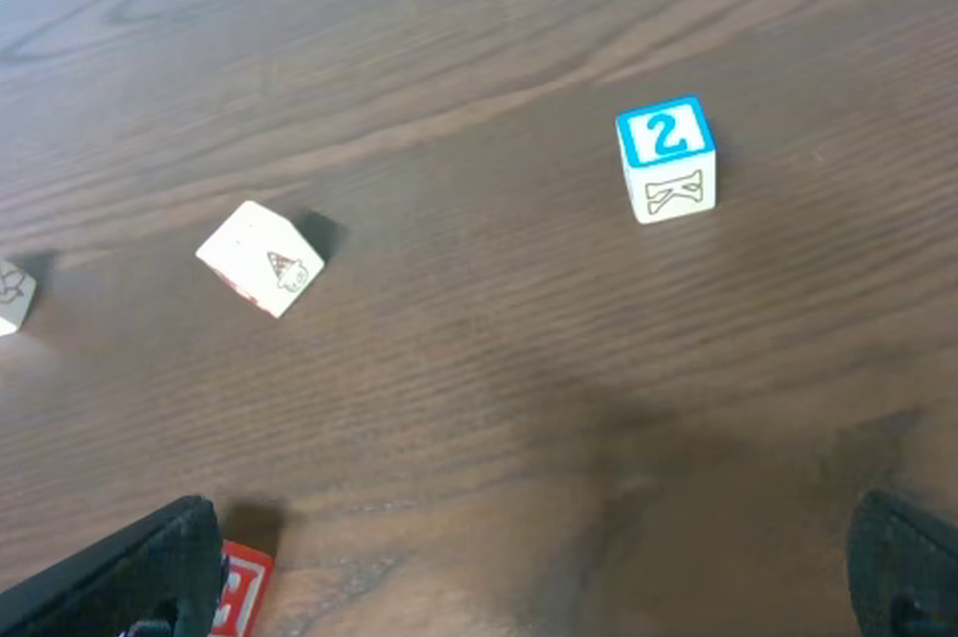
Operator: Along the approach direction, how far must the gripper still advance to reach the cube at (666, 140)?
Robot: 0.154 m
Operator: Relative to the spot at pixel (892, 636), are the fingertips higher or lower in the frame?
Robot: higher
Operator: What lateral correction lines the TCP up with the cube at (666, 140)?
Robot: 0.047 m to the right
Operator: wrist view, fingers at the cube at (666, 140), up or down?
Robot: up
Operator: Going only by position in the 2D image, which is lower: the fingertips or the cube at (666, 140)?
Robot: the fingertips
